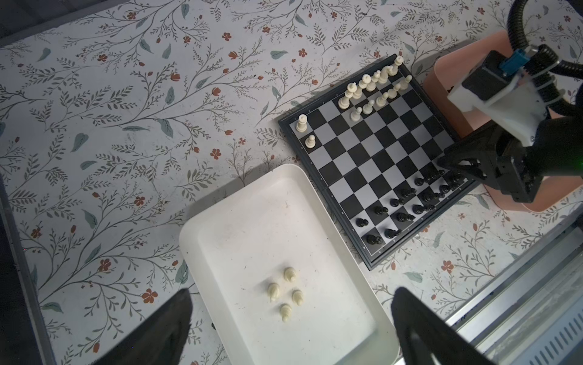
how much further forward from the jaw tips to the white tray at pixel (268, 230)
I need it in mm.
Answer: approx. 183 millimeters
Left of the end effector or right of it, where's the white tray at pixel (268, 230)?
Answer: left
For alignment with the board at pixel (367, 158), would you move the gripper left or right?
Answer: right
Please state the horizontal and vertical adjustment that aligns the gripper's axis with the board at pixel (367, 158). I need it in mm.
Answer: right by 123 millimeters and down by 25 millimeters
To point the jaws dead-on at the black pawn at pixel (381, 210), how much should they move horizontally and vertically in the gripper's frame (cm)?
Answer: right by 13.0 centimeters and down by 7.5 centimeters
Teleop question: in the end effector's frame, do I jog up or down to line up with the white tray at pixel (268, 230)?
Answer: down
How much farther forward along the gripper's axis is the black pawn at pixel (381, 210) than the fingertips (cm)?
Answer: approx. 17.9 centimeters
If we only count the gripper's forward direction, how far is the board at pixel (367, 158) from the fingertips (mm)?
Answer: approx. 240 millimeters
